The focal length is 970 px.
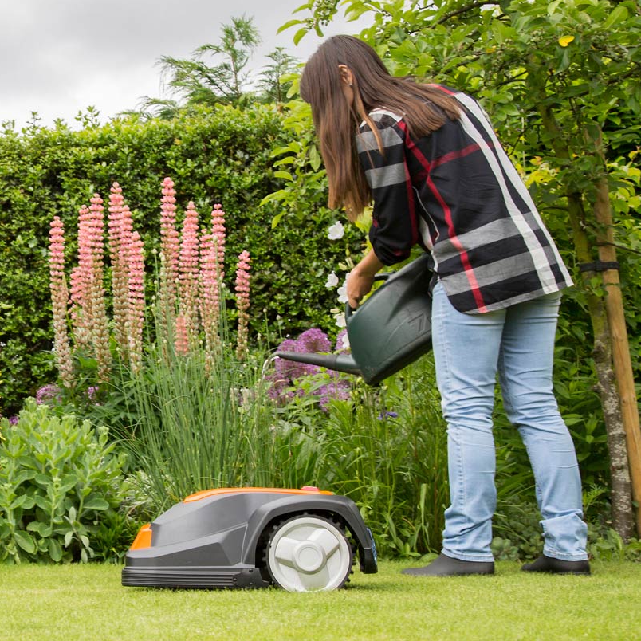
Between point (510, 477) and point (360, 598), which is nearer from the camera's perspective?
point (360, 598)

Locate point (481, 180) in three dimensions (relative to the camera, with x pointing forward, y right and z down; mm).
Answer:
(2867, 475, -412)

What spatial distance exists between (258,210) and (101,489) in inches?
120

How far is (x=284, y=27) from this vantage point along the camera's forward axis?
3.63 metres

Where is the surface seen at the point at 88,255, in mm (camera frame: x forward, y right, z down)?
(4931, -1190, -334)

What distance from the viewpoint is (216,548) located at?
104 inches

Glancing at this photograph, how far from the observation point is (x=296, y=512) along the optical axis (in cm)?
264

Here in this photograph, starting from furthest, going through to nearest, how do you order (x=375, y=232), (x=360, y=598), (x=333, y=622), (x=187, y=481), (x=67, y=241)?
1. (x=67, y=241)
2. (x=187, y=481)
3. (x=375, y=232)
4. (x=360, y=598)
5. (x=333, y=622)

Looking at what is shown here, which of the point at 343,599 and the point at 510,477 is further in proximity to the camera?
the point at 510,477

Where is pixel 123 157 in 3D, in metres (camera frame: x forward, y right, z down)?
(6.69, -1.37, -1.13)

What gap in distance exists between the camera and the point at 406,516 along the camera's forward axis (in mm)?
3882

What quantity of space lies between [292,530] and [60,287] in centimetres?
292

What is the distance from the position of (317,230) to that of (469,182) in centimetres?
360

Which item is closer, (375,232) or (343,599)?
(343,599)

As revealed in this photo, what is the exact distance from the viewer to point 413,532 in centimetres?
379

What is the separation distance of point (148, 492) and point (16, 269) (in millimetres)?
3259

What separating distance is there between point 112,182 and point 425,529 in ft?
13.3

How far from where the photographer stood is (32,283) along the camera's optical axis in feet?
21.3

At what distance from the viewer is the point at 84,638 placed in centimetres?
198

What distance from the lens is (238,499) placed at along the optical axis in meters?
2.66

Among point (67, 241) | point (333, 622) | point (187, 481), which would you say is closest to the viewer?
point (333, 622)

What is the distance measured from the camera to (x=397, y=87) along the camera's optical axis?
9.62ft

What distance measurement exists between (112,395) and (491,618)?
2990mm
